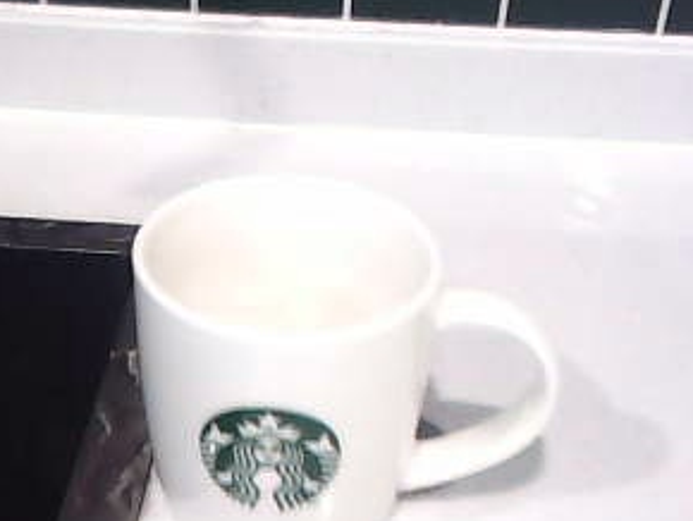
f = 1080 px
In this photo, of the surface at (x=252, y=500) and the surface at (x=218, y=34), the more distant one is the surface at (x=218, y=34).
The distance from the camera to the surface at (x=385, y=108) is 564 millimeters.
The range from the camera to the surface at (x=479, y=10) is 554 millimeters.
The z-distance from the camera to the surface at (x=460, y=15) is 555 millimeters.
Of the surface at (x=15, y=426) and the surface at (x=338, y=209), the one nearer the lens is the surface at (x=338, y=209).
